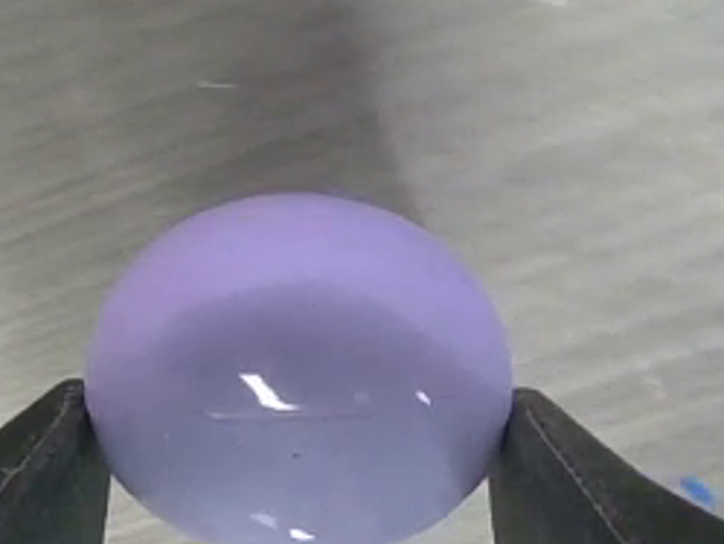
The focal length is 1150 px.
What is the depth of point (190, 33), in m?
0.159
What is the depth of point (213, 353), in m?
0.119
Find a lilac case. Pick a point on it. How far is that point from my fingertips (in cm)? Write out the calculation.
Where the fingertips would meet: at (299, 412), depth ≈ 14.9 cm
Lilac case: at (295, 376), depth ≈ 11.9 cm
Ahead = object depth − fingertip depth = 11.9 − 14.9 = -3.0 cm
Right of the fingertips ≈ 0.0 cm
Down from the fingertips ≈ -0.7 cm
Straight-line distance = √(ahead² + right² + down²) = √((-3.0)² + 0.0² + (-0.7)²) = 3.1 cm
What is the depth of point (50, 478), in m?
0.118
